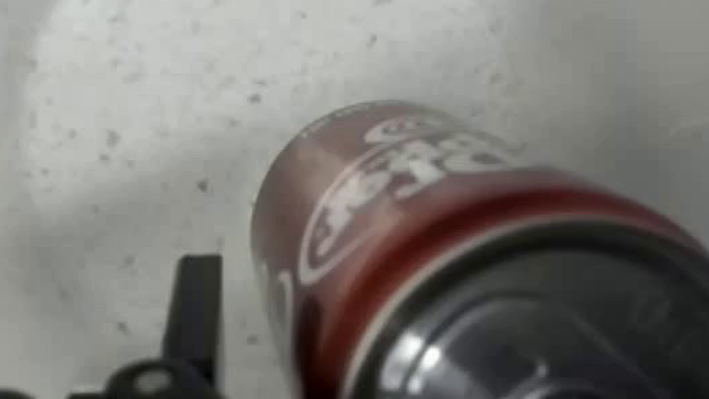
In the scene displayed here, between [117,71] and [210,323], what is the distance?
0.264ft

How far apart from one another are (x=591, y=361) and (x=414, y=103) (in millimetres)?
85

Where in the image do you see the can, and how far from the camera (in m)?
(518,326), 0.133 m

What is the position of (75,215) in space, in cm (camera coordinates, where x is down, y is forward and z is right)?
(0.3, 20.3, -5.8)

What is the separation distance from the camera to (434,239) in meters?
0.135

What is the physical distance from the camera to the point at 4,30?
0.621 ft

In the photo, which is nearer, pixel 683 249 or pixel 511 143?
pixel 683 249

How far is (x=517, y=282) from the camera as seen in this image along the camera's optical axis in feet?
0.437

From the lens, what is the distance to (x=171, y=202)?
20.7cm

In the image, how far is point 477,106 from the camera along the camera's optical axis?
217mm

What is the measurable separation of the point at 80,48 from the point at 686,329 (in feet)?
0.408

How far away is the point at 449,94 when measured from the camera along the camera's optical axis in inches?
8.46

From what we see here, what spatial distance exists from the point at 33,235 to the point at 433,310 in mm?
103

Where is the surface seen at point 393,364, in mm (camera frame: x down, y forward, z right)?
(22, 131, 5)

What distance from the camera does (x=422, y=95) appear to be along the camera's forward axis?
0.701ft

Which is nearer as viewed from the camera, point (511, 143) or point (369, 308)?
point (369, 308)

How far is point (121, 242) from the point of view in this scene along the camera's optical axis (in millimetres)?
206

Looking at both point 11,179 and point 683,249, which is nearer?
point 683,249
